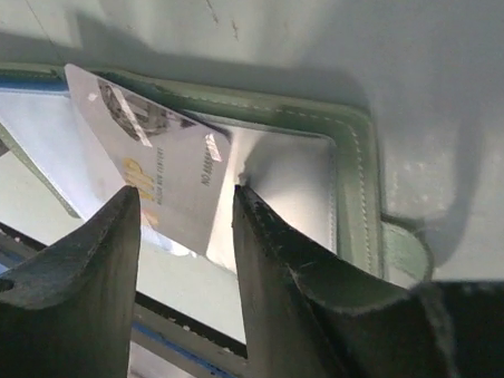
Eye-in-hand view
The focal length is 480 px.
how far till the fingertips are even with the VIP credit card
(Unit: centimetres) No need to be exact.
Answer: 1
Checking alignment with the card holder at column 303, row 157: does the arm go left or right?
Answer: right
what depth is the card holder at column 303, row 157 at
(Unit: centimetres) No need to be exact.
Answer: 12
